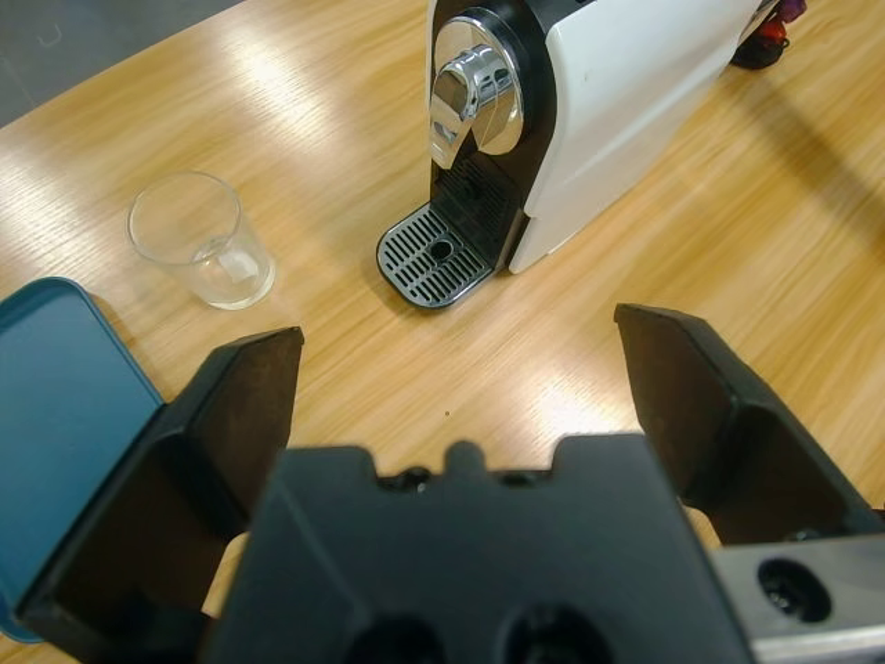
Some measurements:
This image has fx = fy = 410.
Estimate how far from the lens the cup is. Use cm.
32.0

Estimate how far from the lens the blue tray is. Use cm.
31.2

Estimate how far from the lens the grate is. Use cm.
34.2

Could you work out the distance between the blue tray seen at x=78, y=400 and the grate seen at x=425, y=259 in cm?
29.1

